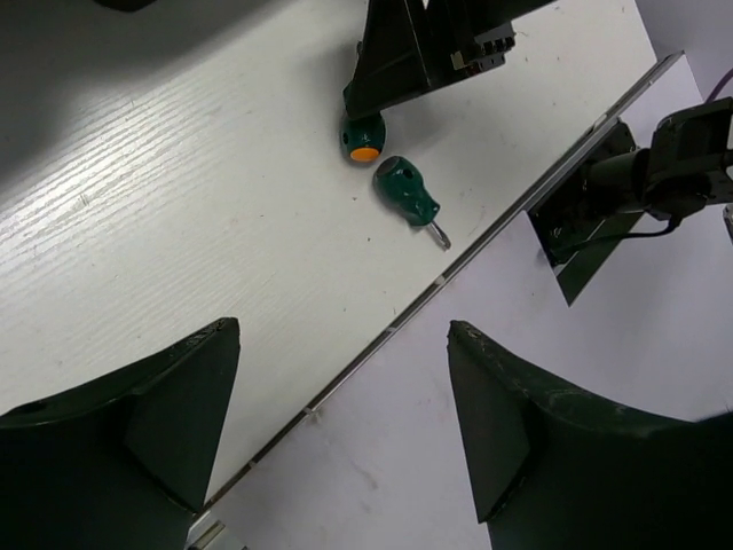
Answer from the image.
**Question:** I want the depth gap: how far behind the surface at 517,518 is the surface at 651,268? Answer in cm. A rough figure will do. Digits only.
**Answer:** 48

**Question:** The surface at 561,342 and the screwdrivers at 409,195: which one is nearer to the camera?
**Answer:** screwdrivers at 409,195

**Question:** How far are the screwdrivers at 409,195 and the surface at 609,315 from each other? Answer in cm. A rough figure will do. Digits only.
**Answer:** 33

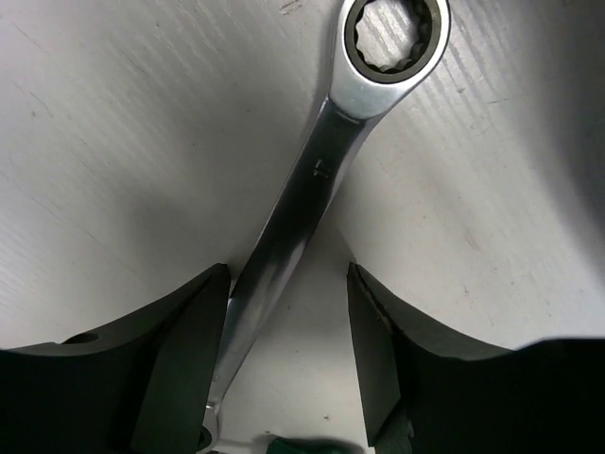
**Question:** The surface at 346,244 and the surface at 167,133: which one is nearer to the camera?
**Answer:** surface at 167,133

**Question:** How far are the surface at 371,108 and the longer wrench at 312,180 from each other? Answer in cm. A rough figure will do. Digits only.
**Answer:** 3

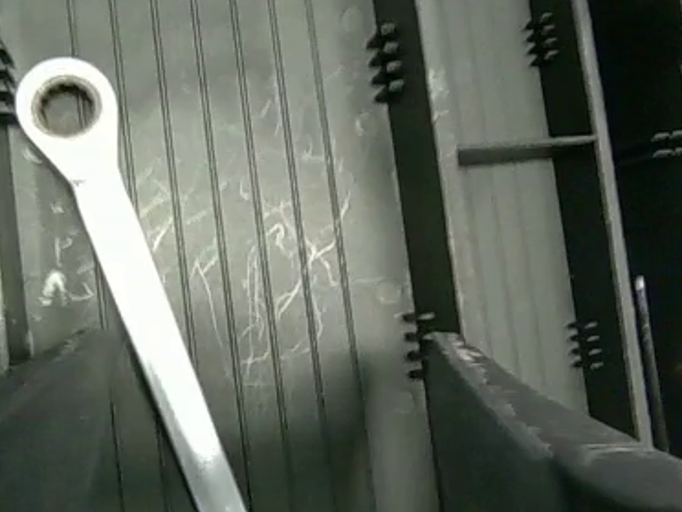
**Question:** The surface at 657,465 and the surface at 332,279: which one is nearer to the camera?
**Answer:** surface at 657,465

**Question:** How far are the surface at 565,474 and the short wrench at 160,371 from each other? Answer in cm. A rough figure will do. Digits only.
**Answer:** 10

